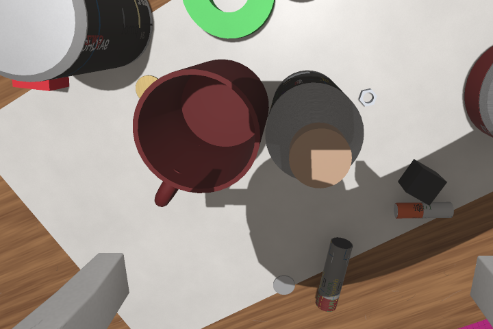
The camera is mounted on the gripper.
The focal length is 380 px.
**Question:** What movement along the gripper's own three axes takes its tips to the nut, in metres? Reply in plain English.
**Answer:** Move 0.066 m to the right, 0.010 m up and 0.227 m forward.

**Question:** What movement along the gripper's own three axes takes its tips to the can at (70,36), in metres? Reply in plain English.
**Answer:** Move 0.118 m to the left, 0.061 m up and 0.122 m forward.

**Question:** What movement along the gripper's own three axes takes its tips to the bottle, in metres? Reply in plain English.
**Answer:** Move 0.009 m to the right, 0.018 m up and 0.083 m forward.

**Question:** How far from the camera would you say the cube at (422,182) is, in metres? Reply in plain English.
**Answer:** Approximately 0.318 m.

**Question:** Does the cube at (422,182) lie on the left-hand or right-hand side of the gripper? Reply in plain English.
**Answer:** Right, as far as I can tell.

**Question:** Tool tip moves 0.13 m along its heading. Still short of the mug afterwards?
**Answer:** Yes.

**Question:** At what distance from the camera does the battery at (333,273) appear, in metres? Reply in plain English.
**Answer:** The depth is 0.351 m.

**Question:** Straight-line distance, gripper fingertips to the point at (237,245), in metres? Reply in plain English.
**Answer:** Roughly 0.270 m.

